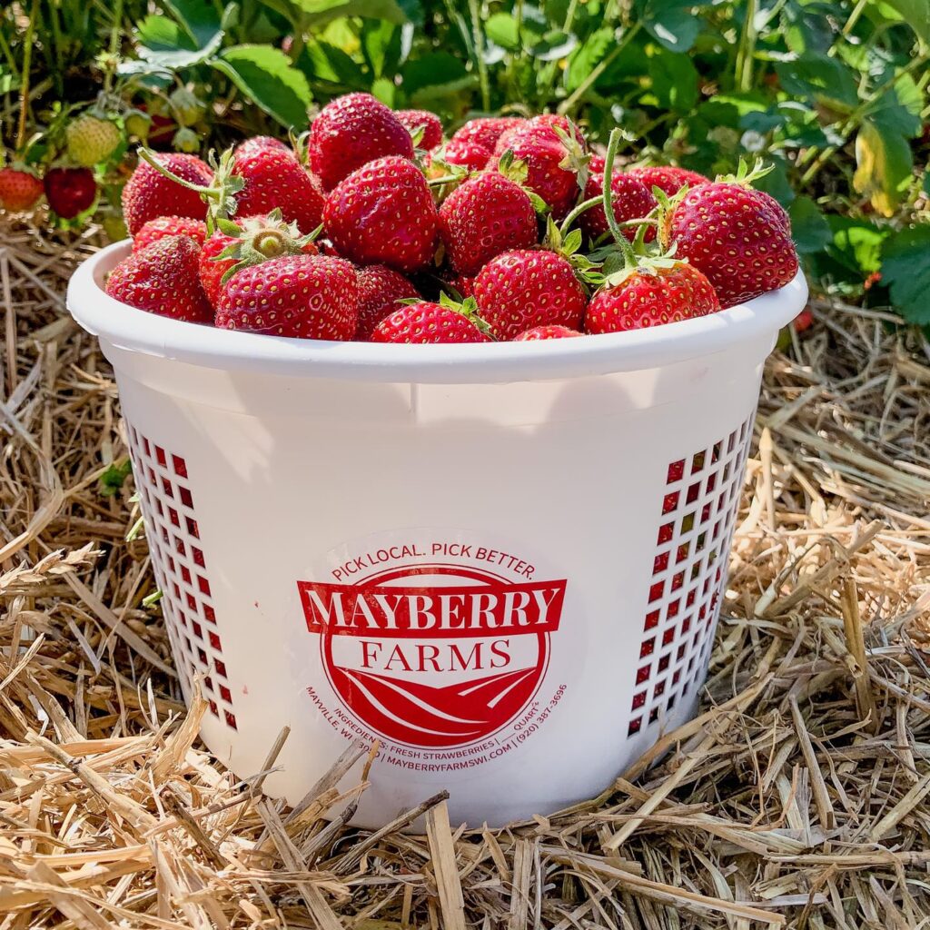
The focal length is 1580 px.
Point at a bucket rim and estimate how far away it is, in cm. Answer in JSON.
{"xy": [419, 357], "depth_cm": 41.9}
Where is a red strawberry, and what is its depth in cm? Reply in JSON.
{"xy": [292, 298], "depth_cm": 44.3}
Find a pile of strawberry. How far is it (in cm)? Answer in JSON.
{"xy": [441, 233], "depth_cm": 51.5}
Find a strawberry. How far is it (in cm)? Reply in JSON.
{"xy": [734, 237], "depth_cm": 47.6}
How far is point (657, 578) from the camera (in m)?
0.486
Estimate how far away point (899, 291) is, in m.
0.733
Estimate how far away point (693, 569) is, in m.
0.503
